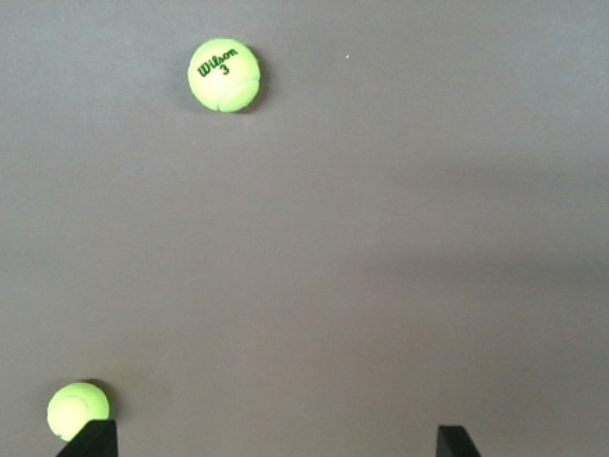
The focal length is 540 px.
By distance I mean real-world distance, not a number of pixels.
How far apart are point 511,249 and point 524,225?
0.029 m

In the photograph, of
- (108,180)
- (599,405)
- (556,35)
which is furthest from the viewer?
(599,405)

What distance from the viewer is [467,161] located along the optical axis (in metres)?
0.573

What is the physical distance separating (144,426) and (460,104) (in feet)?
1.728

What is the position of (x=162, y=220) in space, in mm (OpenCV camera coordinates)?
(-156, -9, 600)

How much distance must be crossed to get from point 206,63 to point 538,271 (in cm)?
41.5

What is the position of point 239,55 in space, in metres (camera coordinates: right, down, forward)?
(-0.060, -0.160, 0.509)

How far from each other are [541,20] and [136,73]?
41.3cm

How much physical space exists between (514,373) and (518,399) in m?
0.034

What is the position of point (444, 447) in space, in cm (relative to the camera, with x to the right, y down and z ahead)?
(3.7, 5.8, 14.1)

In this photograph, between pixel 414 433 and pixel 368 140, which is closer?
pixel 368 140

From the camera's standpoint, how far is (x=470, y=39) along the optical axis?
21.52 inches

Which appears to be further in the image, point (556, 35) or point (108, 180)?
point (108, 180)

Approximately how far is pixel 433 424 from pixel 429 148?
330 millimetres

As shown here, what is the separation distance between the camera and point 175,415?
0.654 m

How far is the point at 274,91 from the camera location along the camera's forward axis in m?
0.564

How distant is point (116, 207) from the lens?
598 millimetres

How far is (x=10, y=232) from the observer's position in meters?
0.610

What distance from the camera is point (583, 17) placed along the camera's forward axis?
53.9cm

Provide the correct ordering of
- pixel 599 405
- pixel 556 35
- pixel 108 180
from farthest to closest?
pixel 599 405 > pixel 108 180 > pixel 556 35

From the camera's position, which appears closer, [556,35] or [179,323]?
[556,35]

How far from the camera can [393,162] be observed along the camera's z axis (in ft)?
1.891

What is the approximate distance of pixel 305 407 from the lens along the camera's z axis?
2.115ft
